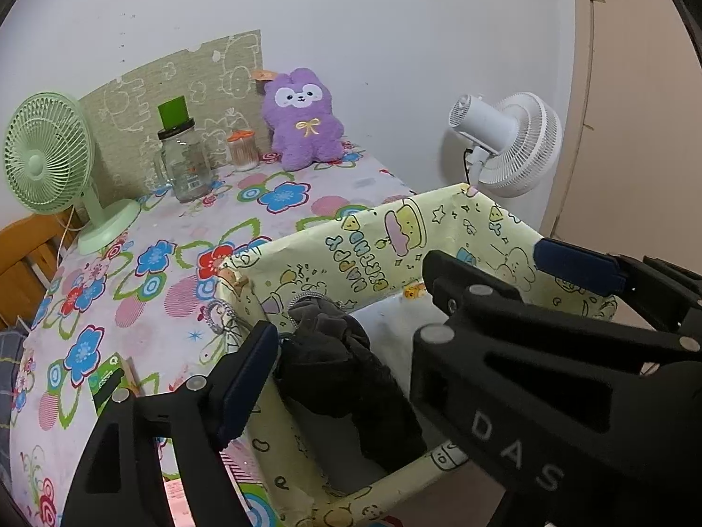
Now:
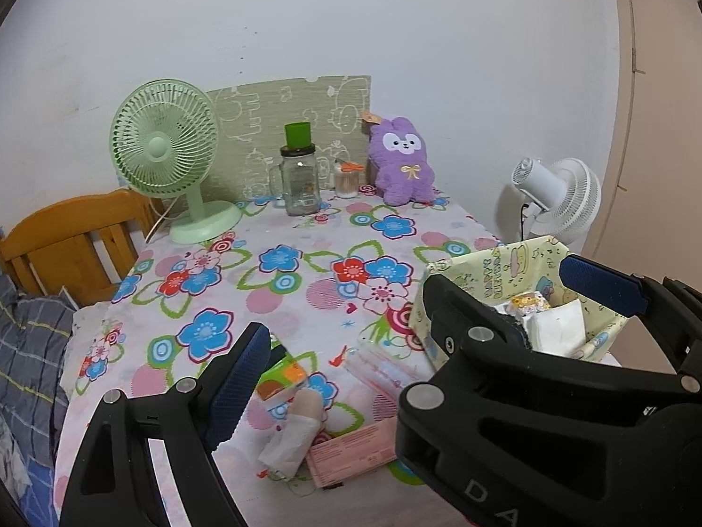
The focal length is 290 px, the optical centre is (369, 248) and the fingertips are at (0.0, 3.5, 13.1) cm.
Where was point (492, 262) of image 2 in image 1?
[346, 240]
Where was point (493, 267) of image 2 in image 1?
[351, 247]
